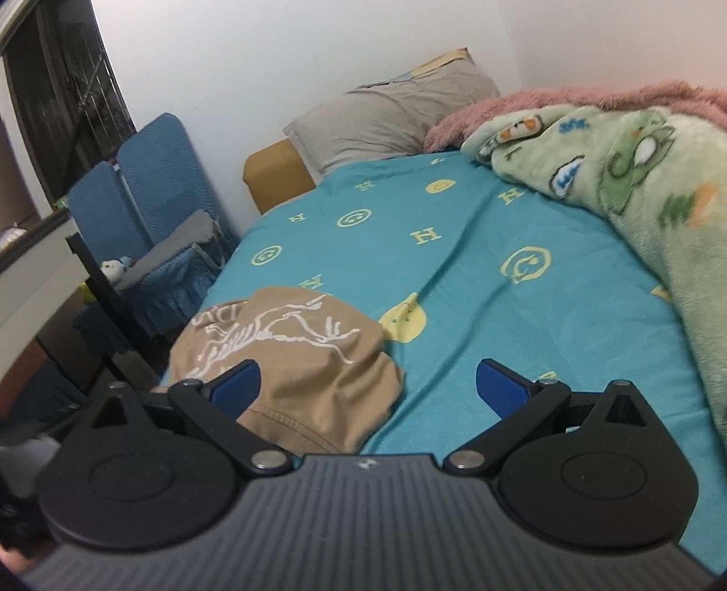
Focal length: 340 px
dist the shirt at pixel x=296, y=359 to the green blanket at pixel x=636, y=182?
413 mm.
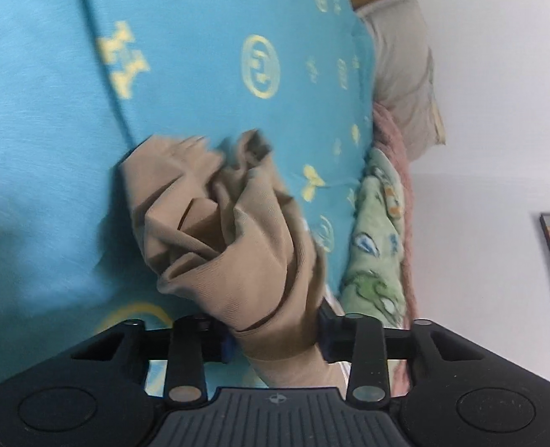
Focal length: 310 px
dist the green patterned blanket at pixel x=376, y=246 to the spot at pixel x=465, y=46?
929 mm.
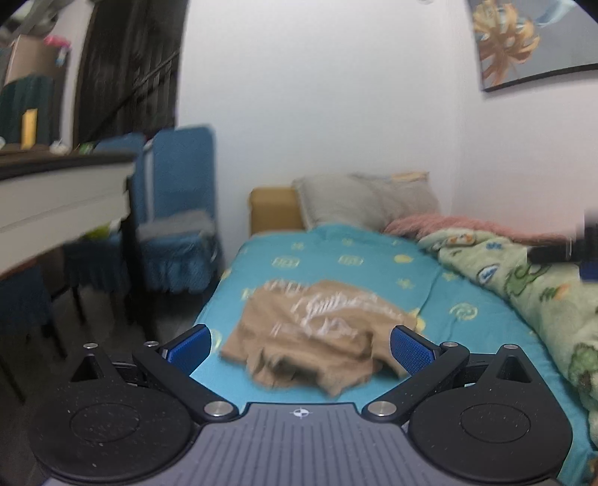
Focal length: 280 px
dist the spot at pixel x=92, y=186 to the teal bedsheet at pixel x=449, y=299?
939 mm.
